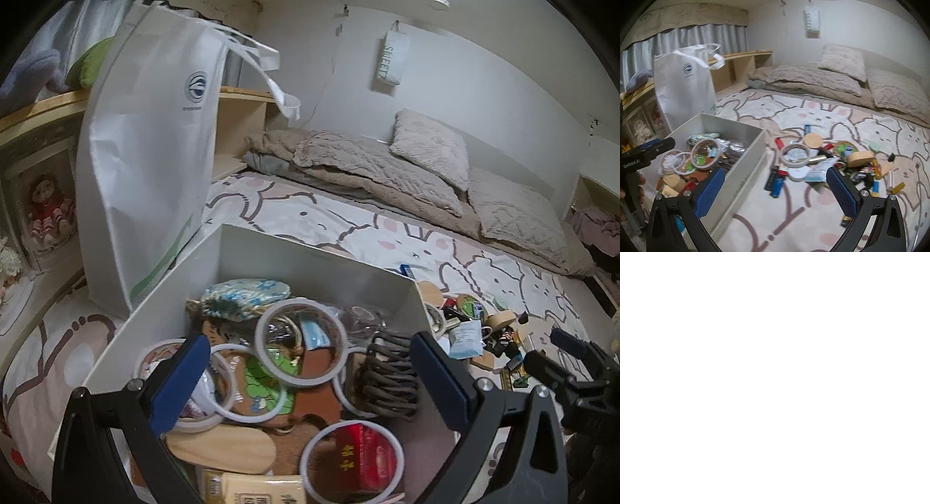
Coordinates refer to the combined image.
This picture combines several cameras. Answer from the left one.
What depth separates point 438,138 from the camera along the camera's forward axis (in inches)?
32.03

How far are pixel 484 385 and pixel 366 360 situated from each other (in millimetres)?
154

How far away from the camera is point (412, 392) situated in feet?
0.61

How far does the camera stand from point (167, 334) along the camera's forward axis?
7.83 inches

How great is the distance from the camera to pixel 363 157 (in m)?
0.77

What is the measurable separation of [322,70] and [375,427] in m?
1.35

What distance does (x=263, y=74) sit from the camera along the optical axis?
26.1cm

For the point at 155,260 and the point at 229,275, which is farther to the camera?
the point at 229,275

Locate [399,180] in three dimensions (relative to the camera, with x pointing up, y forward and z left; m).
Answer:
(0.308, 0.777, -0.329)

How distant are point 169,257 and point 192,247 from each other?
0.311 ft

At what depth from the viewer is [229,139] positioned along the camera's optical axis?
2.869ft

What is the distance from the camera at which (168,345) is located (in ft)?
0.59

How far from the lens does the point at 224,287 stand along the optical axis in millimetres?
245

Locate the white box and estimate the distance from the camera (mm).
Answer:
[310, 260], 296 mm

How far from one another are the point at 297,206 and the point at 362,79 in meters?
0.86

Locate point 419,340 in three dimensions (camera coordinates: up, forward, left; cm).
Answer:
(-3.6, 10.0, -5.2)

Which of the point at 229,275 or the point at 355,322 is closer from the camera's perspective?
the point at 355,322

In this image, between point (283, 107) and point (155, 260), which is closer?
point (283, 107)
